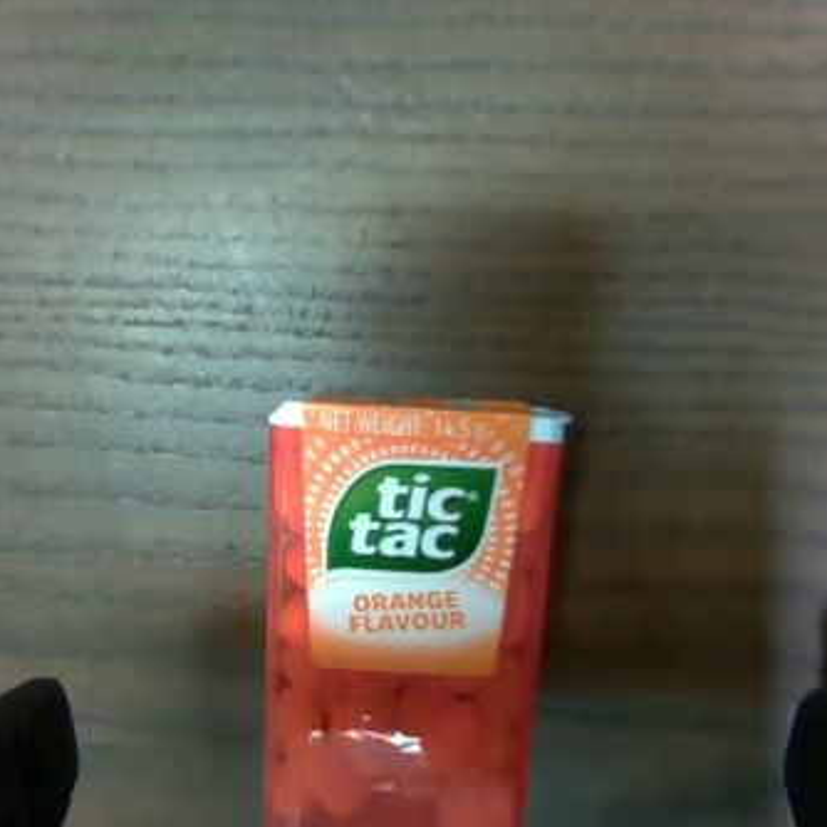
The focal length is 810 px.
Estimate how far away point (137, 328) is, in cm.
11.3
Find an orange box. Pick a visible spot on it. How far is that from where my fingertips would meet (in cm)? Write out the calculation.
Where the fingertips would meet: pixel (415, 740), depth ≈ 9.6 cm
Orange box: pixel (417, 479), depth ≈ 9.8 cm
Forward = object depth − fingertip depth = 9.8 − 9.6 = 0.2 cm
Right of the fingertips ≈ 0.0 cm
Down from the fingertips ≈ -3.1 cm
Distance = √(forward² + right² + down²) = √(0.2² + 0.0² + (-3.1)²) = 3.1 cm
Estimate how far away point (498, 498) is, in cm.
9.9
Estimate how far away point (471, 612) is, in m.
0.101
